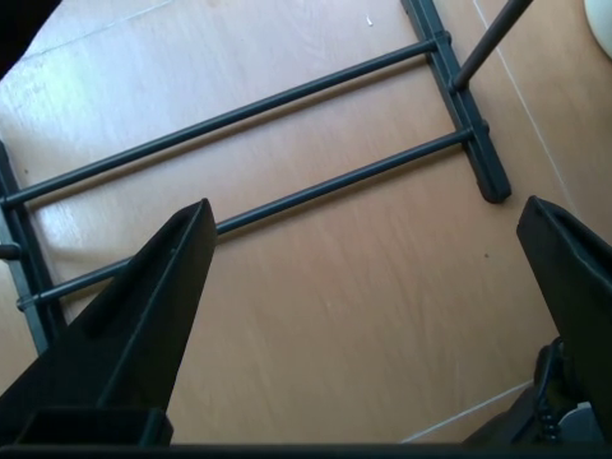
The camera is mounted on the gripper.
the spot at pixel [298, 324] camera range = 25.1 in
camera range to the spot at pixel [116, 165] = 26.2 in
depth of the spot at pixel [35, 232] = 26.8 in
distance from camera to the spot at pixel [182, 400] = 25.2 in
the spot at pixel [245, 355] depth (from camera) = 25.2 in
direct distance the spot at pixel [182, 400]–the spot at pixel [35, 232] = 13.9 in
